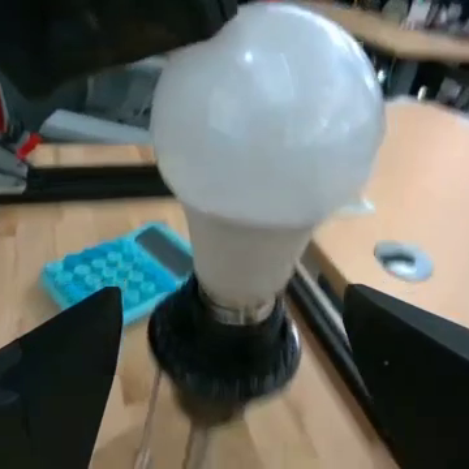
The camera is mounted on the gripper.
Calculate the end-effector-frame translation, excluding approach, that aligns the gripper with the dark socket at (224,341). In centimeters, please. Format: JSON Positive means right and down. -> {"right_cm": -0.3, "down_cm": 2.6}
Along the approach vector, what's the offset from the TCP to the dark socket at (224,341), in centimeters? Format: JSON -> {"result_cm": 2.2}
